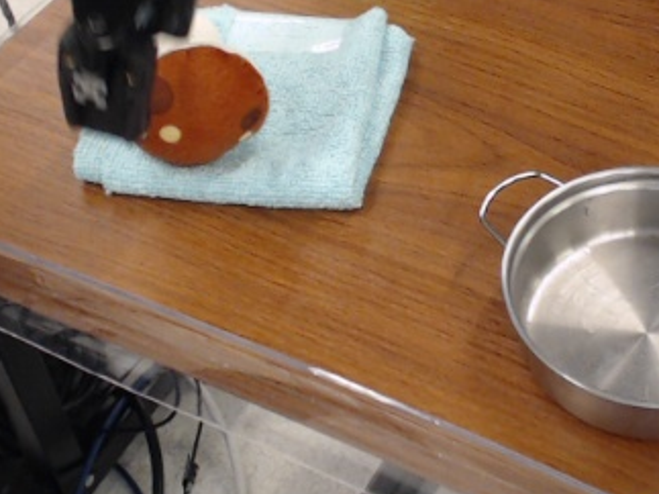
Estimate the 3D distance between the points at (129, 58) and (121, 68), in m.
0.006
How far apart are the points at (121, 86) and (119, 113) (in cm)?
2.4
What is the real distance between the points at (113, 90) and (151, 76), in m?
0.01
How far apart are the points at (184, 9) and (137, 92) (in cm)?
7.2
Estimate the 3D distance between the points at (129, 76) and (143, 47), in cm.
1.0
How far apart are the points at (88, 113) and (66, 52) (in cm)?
3.7
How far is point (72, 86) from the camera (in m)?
0.41
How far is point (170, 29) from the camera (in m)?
0.47
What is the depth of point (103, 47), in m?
0.38
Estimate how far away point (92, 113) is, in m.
0.43
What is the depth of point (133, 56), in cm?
39.5
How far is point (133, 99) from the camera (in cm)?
40.7
